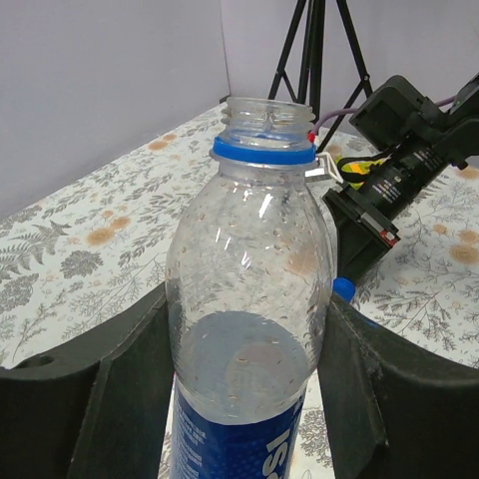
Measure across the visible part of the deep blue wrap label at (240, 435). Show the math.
Real size ≈ 4.3 cm
Edges: (173, 432), (294, 439)
Apparent size = √((294 − 173)² + (439 − 432)²) = 121 px
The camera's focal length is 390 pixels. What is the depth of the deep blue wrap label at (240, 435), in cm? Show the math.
Depth = focal length × real size / apparent size = 390 × 4.3 / 121 = 13.9 cm
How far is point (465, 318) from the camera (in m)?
0.451
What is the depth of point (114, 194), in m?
0.690
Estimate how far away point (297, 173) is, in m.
0.111
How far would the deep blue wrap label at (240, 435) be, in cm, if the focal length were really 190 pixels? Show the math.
Depth = focal length × real size / apparent size = 190 × 4.3 / 121 = 6.8 cm
